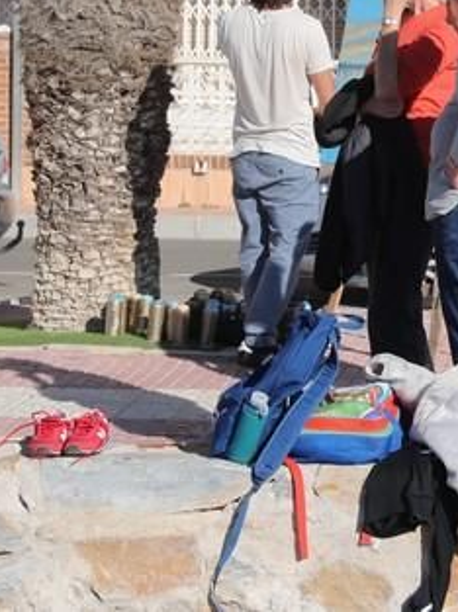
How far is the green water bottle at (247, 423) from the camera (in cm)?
599.2
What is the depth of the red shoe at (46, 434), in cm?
609.4
